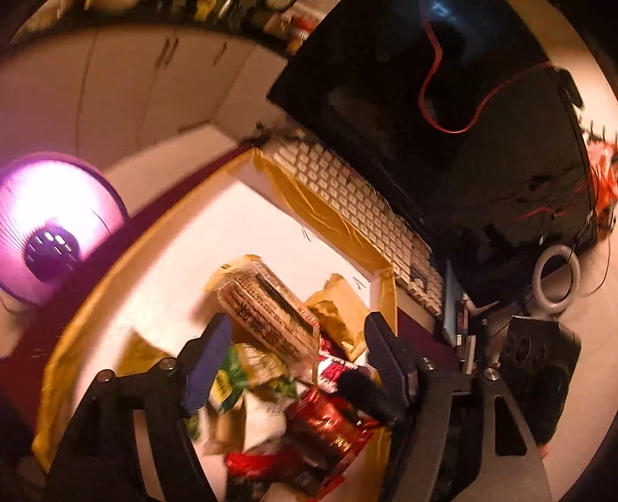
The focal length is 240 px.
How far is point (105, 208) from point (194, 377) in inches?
18.26

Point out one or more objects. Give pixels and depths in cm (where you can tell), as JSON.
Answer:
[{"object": "glowing pink fan", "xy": [50, 228]}, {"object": "clear-wrapped cracker packet", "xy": [267, 305]}, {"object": "dark monitor", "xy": [444, 116], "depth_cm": 26.3}]

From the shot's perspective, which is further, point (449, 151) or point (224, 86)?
point (224, 86)

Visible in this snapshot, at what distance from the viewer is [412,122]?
29.4 cm

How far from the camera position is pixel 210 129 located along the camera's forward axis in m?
1.49

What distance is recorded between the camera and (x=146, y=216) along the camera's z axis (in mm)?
164

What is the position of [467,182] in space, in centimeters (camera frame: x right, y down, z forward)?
(29.2, -12.4, 32.2)

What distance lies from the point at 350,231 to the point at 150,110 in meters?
1.14

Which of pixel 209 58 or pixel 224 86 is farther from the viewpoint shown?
pixel 224 86

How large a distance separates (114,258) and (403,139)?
39.6cm

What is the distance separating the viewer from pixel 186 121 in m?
1.18

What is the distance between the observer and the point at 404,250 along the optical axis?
0.38 m

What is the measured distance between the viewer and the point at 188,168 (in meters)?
1.19

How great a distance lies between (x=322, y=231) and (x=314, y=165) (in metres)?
0.10

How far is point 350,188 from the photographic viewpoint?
350mm

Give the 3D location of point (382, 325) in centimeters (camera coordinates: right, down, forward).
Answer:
(3.8, 3.2, 9.8)

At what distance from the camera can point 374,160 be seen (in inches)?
14.27

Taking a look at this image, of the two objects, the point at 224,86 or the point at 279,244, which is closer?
the point at 279,244
